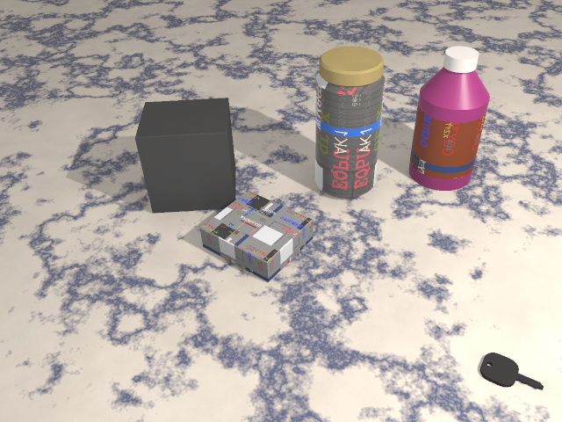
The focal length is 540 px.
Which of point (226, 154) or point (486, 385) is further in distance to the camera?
point (226, 154)

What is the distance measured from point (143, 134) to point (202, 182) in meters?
0.072

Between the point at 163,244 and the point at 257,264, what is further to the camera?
the point at 163,244

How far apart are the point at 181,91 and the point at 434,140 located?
1.234ft

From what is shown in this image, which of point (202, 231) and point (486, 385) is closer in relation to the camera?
point (486, 385)

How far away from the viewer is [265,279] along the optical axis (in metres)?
0.471

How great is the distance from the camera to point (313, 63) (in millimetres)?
810

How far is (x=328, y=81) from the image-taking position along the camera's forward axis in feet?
1.584

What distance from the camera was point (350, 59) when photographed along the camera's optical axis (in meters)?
0.488

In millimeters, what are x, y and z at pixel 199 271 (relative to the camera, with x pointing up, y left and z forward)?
(-54, 73, 486)

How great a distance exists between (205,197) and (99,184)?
133mm

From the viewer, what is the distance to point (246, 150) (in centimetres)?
63.4

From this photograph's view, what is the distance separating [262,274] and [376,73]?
20.2 centimetres

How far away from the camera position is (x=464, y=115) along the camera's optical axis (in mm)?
508

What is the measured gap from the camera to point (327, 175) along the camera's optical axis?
54.2cm

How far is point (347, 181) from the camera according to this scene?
0.538 metres

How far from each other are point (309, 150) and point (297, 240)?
0.174 meters

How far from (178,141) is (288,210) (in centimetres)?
12.0

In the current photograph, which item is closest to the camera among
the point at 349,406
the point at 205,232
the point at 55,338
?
the point at 349,406

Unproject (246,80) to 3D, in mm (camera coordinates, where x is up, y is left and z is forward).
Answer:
(186, 49, 775)

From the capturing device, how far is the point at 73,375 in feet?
1.332

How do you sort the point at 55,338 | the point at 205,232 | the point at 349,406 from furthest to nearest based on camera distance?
the point at 205,232
the point at 55,338
the point at 349,406

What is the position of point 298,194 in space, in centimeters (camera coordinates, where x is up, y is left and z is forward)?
(1.7, -1.8, 56.7)
